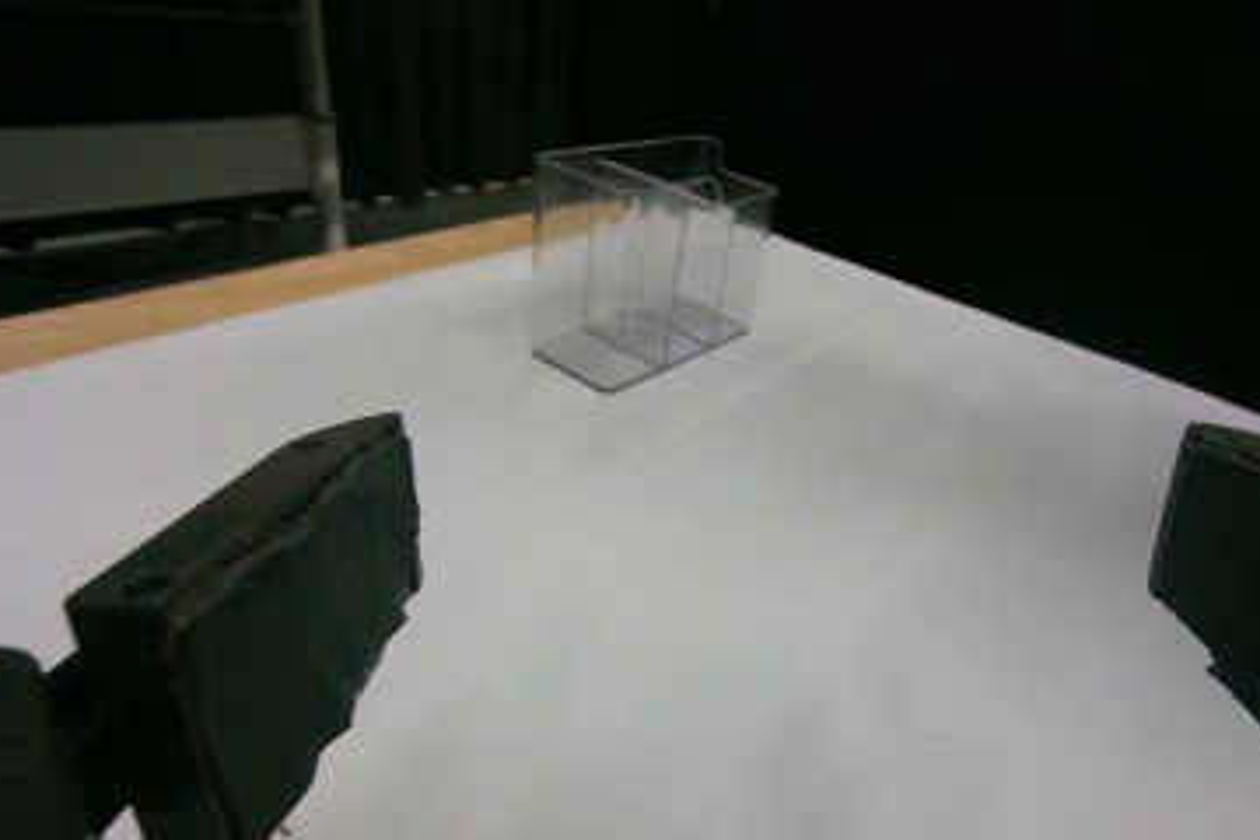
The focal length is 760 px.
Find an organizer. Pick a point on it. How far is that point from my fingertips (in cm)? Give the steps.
Where the fingertips would meet: pixel (779, 471), depth ≈ 11.4 cm
Organizer: pixel (649, 218), depth ≈ 34.4 cm
Ahead = object depth − fingertip depth = 34.4 − 11.4 = 23.0 cm
Right of the fingertips ≈ -3.9 cm
Down from the fingertips ≈ -9.9 cm
Straight-line distance = √(ahead² + right² + down²) = √(23.0² + (-3.9)² + (-9.9)²) = 25.3 cm
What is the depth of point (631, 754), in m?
0.213
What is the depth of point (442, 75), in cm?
229.6
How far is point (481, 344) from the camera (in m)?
0.400
